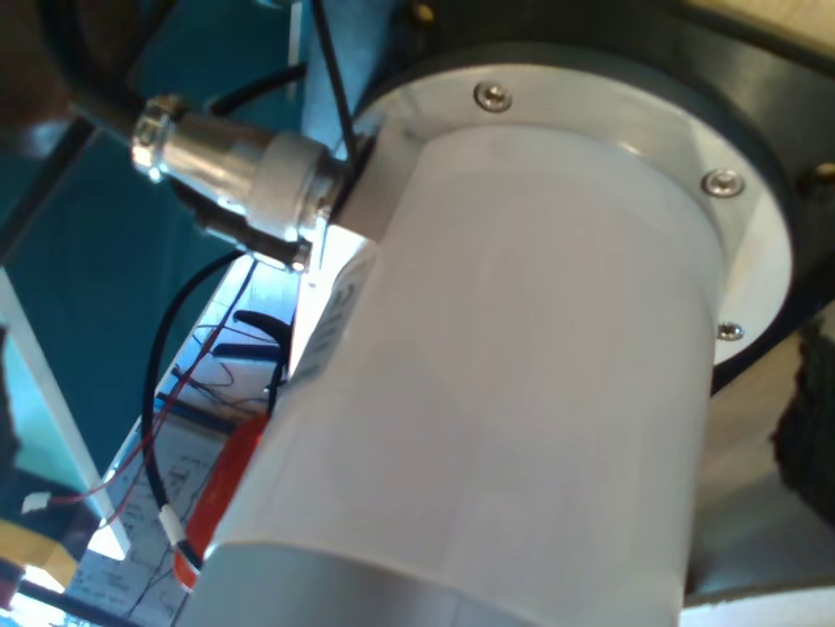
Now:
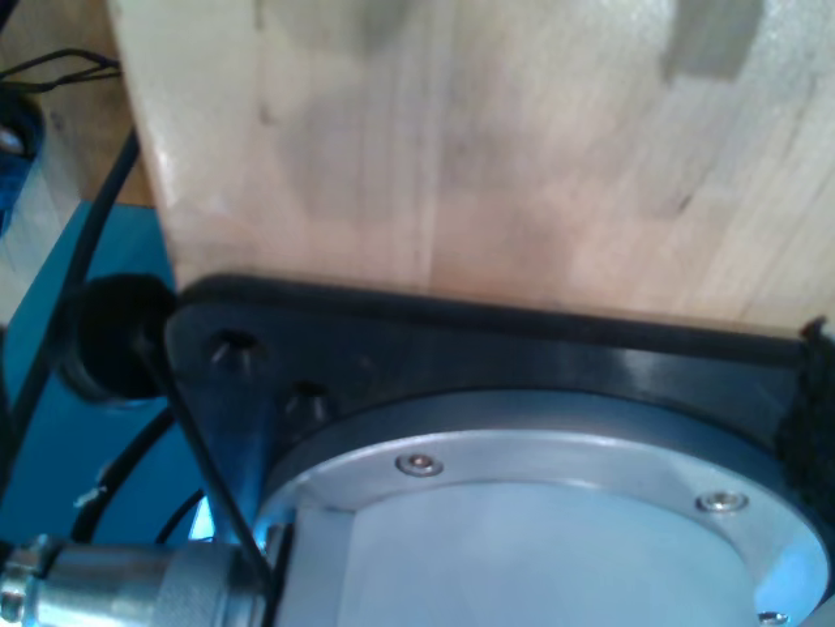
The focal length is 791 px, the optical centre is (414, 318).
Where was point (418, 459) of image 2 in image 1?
[493, 88]
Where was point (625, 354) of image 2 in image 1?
[690, 24]
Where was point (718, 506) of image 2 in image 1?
[719, 190]
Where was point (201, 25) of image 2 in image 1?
out of view
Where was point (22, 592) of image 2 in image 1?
[158, 125]
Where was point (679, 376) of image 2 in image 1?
[726, 57]
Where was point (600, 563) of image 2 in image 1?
[618, 187]
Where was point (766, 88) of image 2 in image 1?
out of view
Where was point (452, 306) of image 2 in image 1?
out of view
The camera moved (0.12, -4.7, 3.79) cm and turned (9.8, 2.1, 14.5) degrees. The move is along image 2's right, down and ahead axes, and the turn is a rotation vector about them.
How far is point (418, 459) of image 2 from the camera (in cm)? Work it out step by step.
In image 1: (493, 88)
Lens distortion: small
Corrected for the turn = (493, 88) rotated by (-9.8, -2.1, -14.5) degrees = (421, 220)
Parallax in y = 220 − 459 = -239 px
Pixels from centre = 220 − 318 = -98 px
Depth = (focal length × move down − pixels from centre × move ahead) ÷ parallax = (791 × (-4.7) − (-98) × 3.79) ÷ (-239) = (-3717.7 − (-371.42)) ÷ (-239) = -3346.28 ÷ (-239) = 14.0 cm
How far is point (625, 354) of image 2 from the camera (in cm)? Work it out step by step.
In image 1: (690, 24)
Lens distortion: small
Corrected for the turn = (690, 24) rotated by (-9.8, -2.1, -14.5) degrees = (584, 120)
Parallax in y = 120 − 354 = -234 px
Pixels from centre = 120 − 318 = -198 px
Depth = (focal length × move down − pixels from centre × move ahead) ÷ parallax = (791 × (-4.7) − (-198) × 3.79) ÷ (-234) = (-3717.7 − (-750.42)) ÷ (-234) = -2967.28 ÷ (-234) = 12.7 cm
